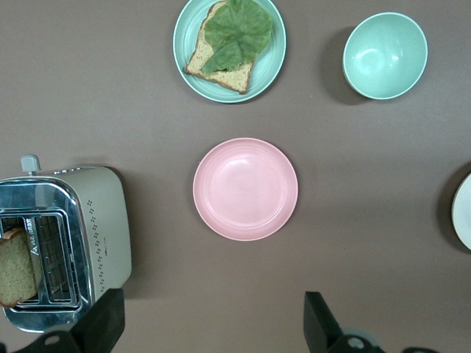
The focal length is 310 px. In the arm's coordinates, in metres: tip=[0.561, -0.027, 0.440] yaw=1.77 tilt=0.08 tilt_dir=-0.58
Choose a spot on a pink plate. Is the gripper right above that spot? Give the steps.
Pink plate: pixel (246, 189)
Where the gripper would land: (241, 191)
Offset right in the picture ≈ 0.010 m
Offset up in the picture ≈ 0.004 m
Picture right, in the arm's axes = (cos(yaw), sin(yaw)) = (cos(1.77), sin(1.77)) = (-0.198, 0.980)
Picture up, in the arm's axes = (-sin(yaw), cos(yaw)) = (-0.980, -0.198)
Move = offset right × picture right + offset up × picture up = 0.010 × (-0.198, 0.980) + 0.004 × (-0.980, -0.198) = (-0.006, 0.009) m
Target = tip + move = (0.561, -0.027) + (-0.006, 0.009) = (0.555, -0.018) m
Distance to move = √((-0.006)² + 0.009²) = 0.011 m
Lined up (within 0.02 m)? 0.011 < 0.02, so yes
